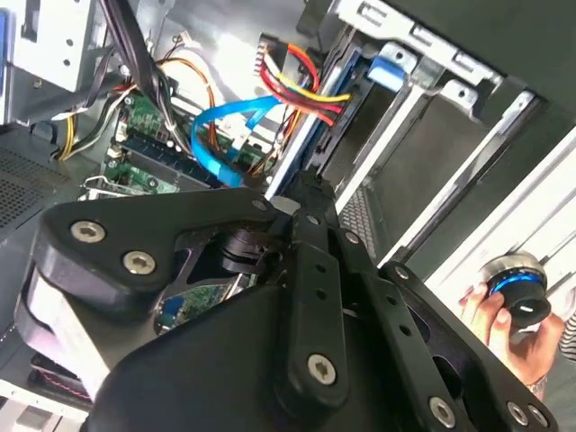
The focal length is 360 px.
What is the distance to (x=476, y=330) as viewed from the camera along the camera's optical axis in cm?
39.1

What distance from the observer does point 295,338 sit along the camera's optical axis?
0.07 m

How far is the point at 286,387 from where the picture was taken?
5.9 centimetres

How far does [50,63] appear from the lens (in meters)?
0.17

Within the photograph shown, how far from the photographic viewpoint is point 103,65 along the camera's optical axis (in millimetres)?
240

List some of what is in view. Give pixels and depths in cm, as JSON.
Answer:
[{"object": "disk", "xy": [389, 70], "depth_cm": 16.3}]

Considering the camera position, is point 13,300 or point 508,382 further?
point 13,300

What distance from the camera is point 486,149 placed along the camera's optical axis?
0.17 m

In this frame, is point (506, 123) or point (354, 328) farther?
point (506, 123)

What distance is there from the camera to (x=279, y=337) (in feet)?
0.23

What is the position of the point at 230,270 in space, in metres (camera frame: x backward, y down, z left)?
(-0.107, 0.017, 0.017)

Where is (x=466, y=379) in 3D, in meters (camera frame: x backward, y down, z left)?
(-0.092, 0.043, -0.047)

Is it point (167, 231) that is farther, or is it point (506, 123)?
point (506, 123)

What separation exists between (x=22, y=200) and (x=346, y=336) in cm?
31.7

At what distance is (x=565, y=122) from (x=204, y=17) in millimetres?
273

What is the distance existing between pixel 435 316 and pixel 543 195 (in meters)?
0.34

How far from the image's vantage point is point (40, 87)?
209mm

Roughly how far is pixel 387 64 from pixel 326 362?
146 millimetres
